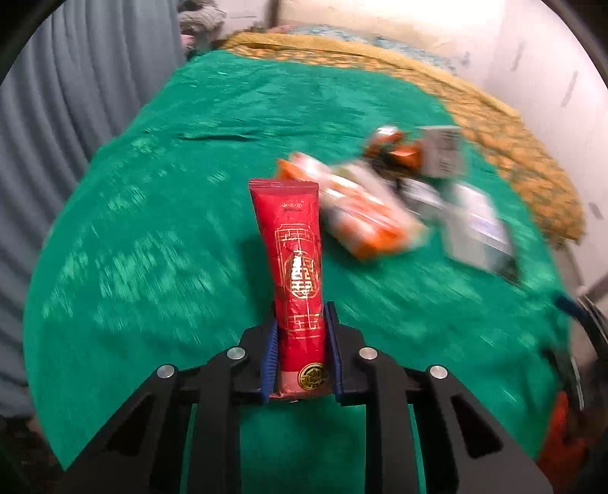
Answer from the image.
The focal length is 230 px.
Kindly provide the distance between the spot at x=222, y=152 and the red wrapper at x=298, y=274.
Just about 7.3 inches.
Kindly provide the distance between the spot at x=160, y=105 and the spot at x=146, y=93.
Just about 40.9 inches.
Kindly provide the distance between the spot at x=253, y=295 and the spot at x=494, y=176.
Just about 16.3 inches.
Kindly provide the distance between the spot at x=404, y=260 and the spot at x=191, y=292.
Just about 6.1 inches.
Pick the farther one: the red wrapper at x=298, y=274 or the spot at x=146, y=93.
The more distant is the spot at x=146, y=93.
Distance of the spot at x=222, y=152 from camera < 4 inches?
no
